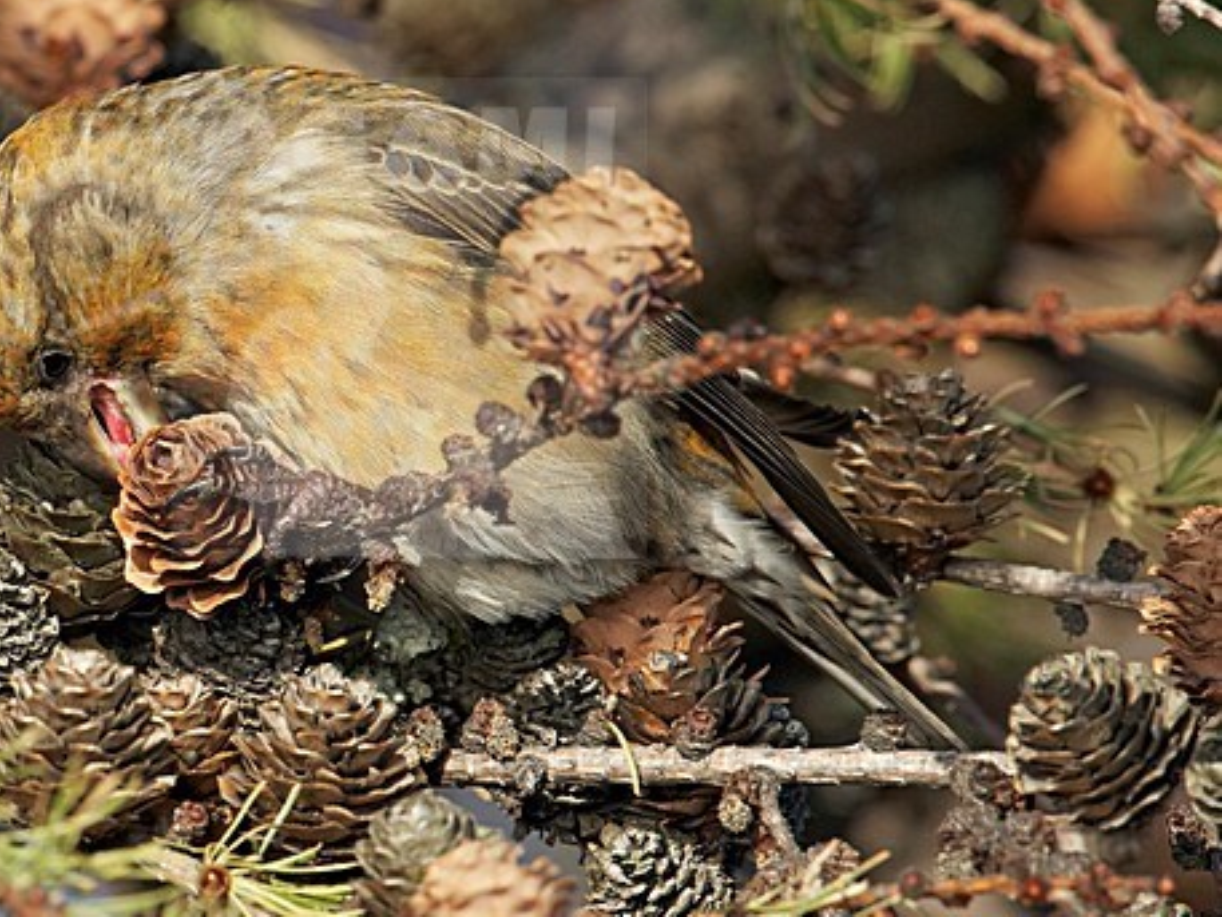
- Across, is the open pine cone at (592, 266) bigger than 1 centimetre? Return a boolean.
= true
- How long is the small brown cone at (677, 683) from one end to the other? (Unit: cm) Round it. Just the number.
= 3
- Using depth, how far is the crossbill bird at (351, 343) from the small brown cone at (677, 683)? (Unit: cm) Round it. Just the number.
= 8
